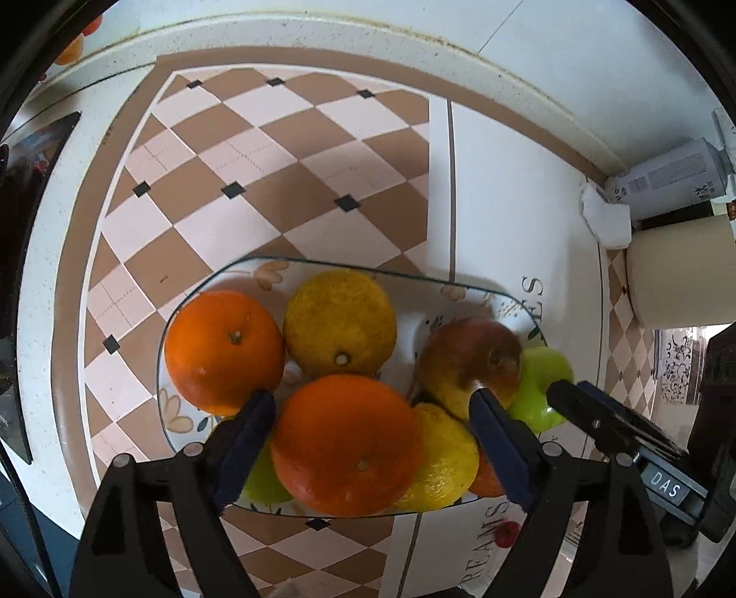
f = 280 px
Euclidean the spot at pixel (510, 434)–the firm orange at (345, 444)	5.7cm
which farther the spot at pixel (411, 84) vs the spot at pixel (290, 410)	the spot at pixel (411, 84)
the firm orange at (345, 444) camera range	9.1cm
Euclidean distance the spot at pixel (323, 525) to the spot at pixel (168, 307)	19.5cm
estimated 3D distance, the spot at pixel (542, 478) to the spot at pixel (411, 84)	31.0cm
